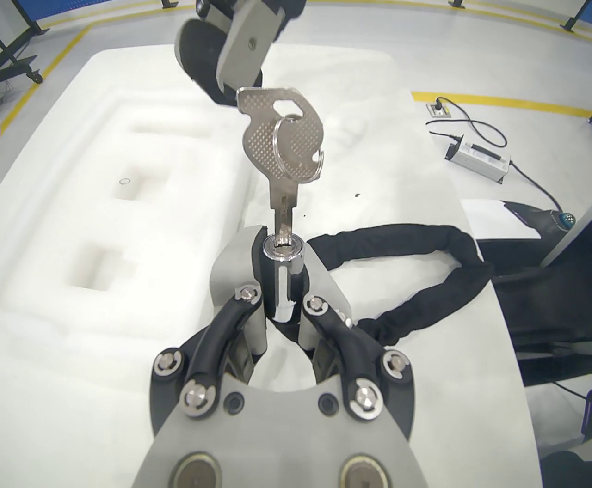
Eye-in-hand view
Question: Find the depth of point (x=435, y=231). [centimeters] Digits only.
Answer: 22.9

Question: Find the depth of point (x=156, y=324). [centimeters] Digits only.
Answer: 16.1

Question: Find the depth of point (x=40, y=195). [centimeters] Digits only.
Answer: 20.5

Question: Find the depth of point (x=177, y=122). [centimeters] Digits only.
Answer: 26.4

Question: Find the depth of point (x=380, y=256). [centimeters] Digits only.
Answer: 23.0

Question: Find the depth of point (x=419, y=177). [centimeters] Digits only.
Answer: 28.1

